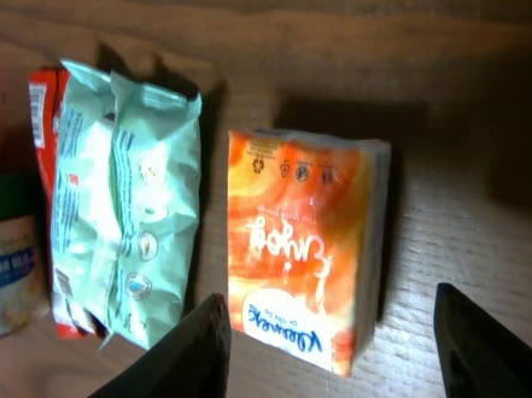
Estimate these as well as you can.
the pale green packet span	112 mm.
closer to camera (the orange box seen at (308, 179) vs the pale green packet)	The orange box.
